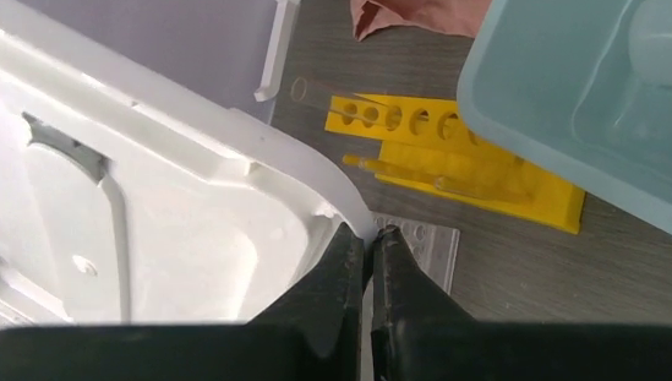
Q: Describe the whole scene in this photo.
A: A dark gripper is at the bottom of the view, touching the edge of a large white plastic object above a wood-grain surface. Nearby are a rack with round holes, some clear tubes, a clear plastic piece and part of an open bin. A bit of cloth lies at the top edge.
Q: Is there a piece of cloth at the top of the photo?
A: Yes, part of a cloth shows at the top edge.
Q: In terms of depth, which comes first from the camera: the spot at pixel column 146, row 15 or the spot at pixel column 61, row 286? Reply in plain English.
A: The nearer one is the spot at pixel column 61, row 286.
Q: what is distance of the spot at pixel column 560, row 254 to the camera
Reply in plain English.
A: Roughly 15.7 in.
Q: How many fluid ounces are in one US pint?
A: There are 16 US fluid ounces in one US pint.
Q: The spot at pixel column 123, row 120 nearer to the lens than the spot at pixel column 398, row 128?
A: yes
Q: What's the distance to the teal bin at pixel column 551, row 112 from the camera position? Reply in plain English.
A: 13.4 in from the camera.
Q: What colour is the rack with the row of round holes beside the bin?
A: The rack is yellow.
